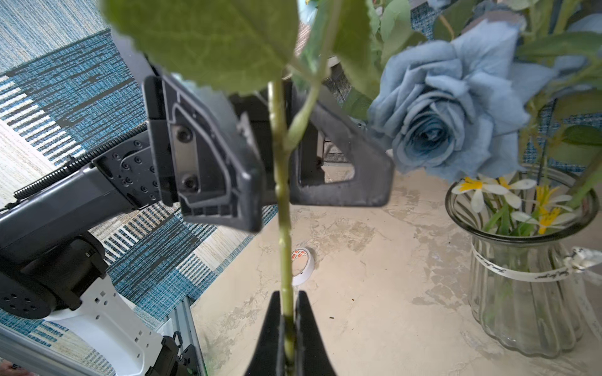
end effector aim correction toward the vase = Right 0.254 metres; down 0.135 metres.
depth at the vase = 0.234 metres.
